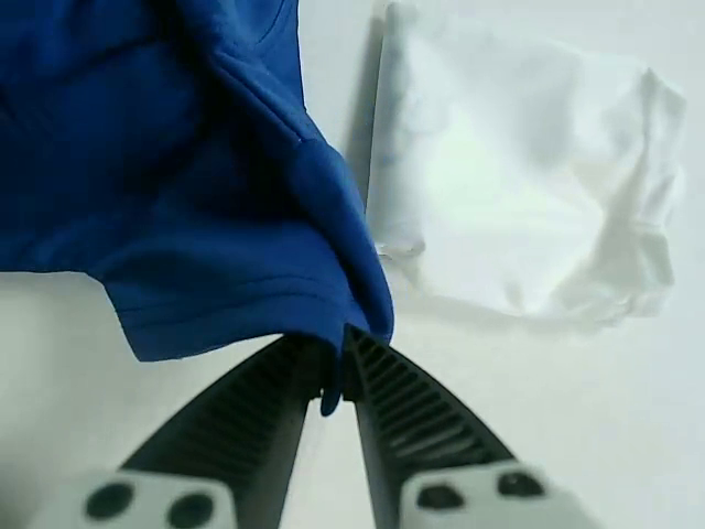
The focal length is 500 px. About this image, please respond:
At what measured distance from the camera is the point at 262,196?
0.576 ft

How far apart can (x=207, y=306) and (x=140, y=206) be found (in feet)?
0.209

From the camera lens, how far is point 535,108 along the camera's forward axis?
0.238m

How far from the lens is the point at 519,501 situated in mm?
72

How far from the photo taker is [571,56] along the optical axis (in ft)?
0.793

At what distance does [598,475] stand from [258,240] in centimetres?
22.7

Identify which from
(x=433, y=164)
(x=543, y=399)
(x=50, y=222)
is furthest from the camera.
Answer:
(x=543, y=399)

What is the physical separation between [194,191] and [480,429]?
0.439 feet

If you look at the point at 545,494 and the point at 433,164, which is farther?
the point at 433,164

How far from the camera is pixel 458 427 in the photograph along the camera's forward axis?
0.093m

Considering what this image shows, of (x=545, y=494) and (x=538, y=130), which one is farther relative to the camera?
(x=538, y=130)

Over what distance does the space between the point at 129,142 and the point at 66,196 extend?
30 mm

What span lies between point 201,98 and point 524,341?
7.44 inches

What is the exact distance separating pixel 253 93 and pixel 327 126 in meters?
0.061

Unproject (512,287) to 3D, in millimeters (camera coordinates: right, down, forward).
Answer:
(69, 10, 228)

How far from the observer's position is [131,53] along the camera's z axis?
0.182 m

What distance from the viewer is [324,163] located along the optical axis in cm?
15.5

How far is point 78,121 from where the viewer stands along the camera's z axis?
179 millimetres

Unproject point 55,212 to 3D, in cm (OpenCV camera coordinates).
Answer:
(-11.2, -1.9, 18.2)

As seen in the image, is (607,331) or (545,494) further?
(607,331)

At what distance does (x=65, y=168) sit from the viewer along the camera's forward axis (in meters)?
0.181

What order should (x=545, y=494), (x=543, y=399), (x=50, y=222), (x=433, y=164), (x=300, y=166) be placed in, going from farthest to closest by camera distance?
(x=543, y=399)
(x=433, y=164)
(x=50, y=222)
(x=300, y=166)
(x=545, y=494)

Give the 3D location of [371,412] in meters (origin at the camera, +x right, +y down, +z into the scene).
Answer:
(0.002, 0.029, 0.098)
